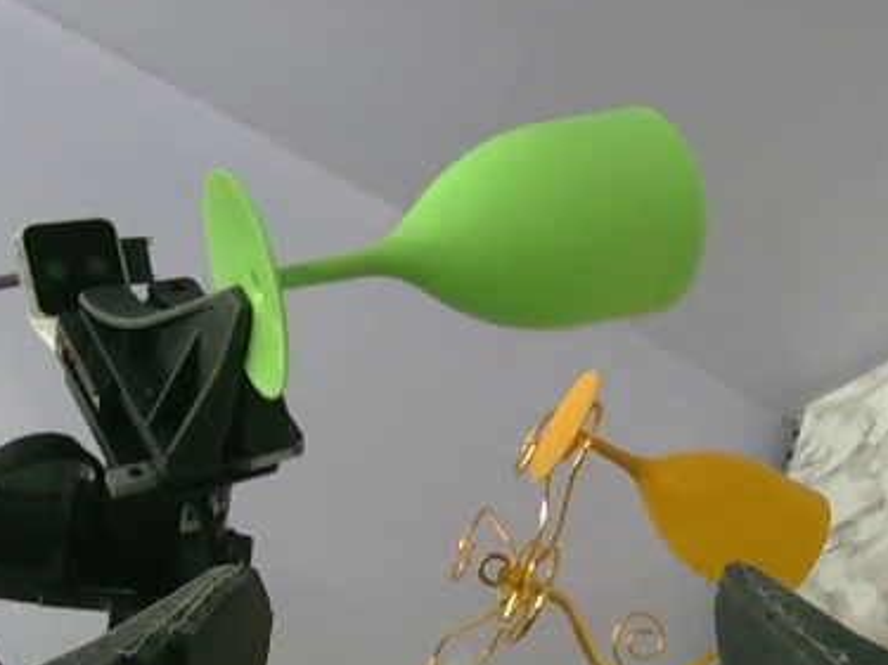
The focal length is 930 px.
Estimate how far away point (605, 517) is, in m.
0.969
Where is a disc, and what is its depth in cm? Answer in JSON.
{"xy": [240, 252], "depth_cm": 29.9}
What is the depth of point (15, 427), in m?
0.783
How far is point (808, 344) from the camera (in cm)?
96.5
